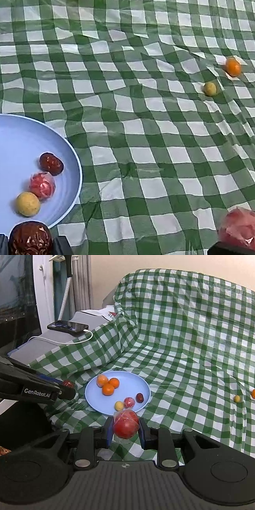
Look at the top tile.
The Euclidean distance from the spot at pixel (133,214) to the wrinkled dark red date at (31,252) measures 0.285 metres.
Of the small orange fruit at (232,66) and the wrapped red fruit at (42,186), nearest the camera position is the wrapped red fruit.
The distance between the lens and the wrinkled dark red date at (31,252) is 0.129 metres.
